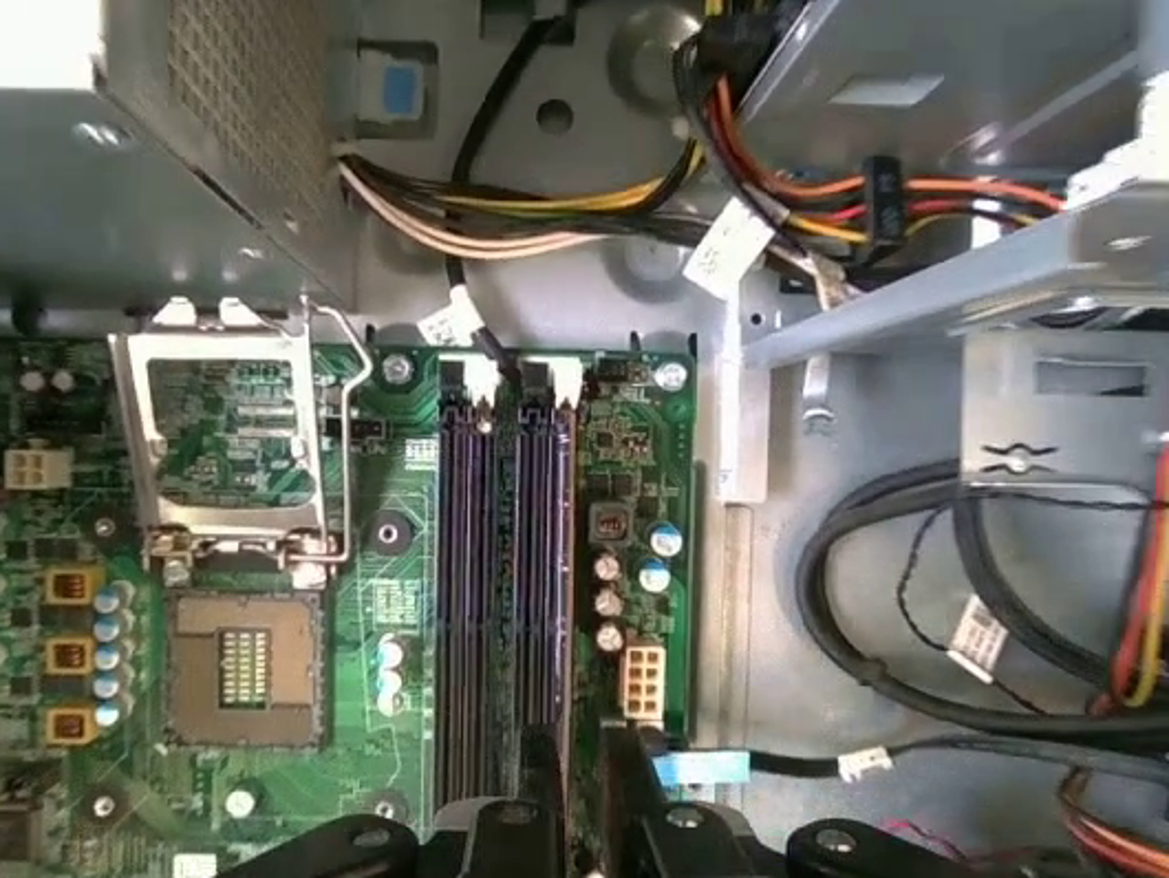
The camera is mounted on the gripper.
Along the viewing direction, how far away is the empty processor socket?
23.0cm
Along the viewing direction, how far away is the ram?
22.6cm
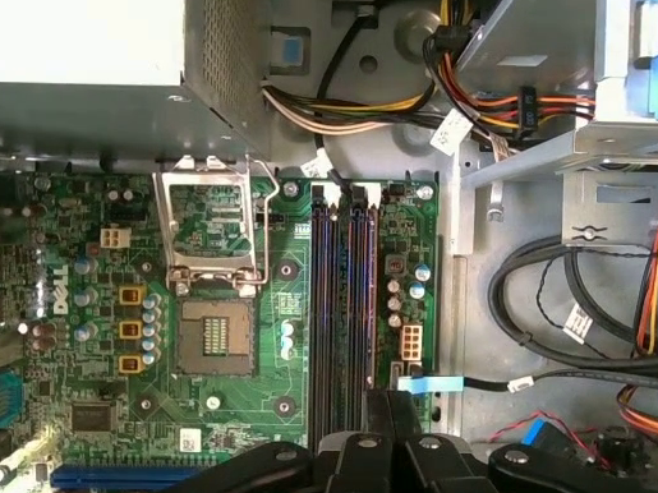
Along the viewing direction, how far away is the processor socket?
27.1cm
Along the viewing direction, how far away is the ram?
26.7cm
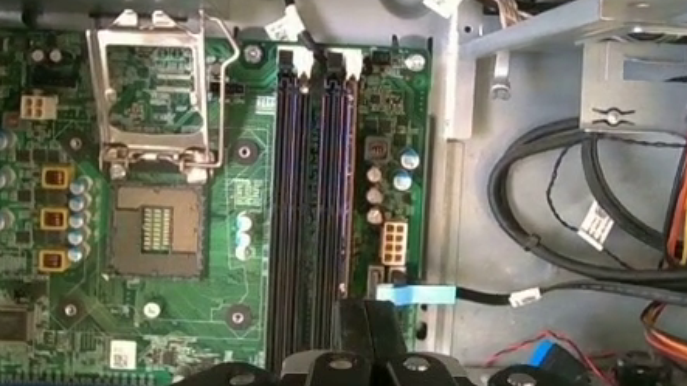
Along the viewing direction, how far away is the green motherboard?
27.0cm
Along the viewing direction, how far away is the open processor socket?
27.2cm
